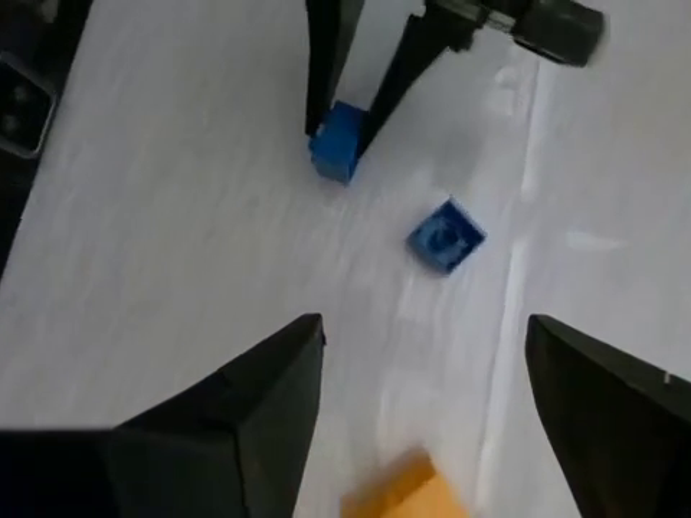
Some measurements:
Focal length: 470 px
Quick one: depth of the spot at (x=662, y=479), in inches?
2.4 in
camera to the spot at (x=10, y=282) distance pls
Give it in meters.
0.291 m
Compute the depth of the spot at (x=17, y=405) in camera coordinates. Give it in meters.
0.284 m
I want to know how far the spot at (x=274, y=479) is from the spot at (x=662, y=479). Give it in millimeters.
56 mm
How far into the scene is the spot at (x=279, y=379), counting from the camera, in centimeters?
7.5 cm
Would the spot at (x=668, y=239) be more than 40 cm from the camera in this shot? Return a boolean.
False
